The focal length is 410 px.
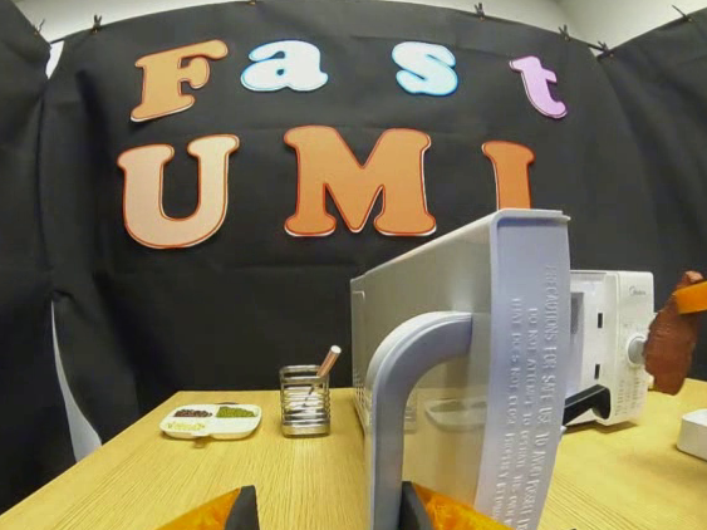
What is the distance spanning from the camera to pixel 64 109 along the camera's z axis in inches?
32.13

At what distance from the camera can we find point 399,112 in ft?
3.287

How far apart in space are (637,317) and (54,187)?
1.236 metres

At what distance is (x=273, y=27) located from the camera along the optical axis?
99.9cm

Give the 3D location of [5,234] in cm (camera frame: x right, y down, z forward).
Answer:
(-78.3, -11.9, 66.4)

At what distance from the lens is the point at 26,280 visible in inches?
28.47

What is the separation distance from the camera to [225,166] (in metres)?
0.904

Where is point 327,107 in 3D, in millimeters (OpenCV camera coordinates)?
(-58, -467, 970)

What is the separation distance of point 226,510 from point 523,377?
115mm

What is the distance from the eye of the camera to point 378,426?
121mm

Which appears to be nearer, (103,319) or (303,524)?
(303,524)

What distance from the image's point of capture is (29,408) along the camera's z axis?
67.5 centimetres

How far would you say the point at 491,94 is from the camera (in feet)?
3.480

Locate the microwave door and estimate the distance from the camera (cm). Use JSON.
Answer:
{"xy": [504, 364], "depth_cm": 12.2}

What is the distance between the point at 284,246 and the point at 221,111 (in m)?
0.437

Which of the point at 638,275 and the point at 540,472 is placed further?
the point at 638,275

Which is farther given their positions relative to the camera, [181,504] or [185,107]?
[185,107]

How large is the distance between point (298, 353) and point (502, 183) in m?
0.733
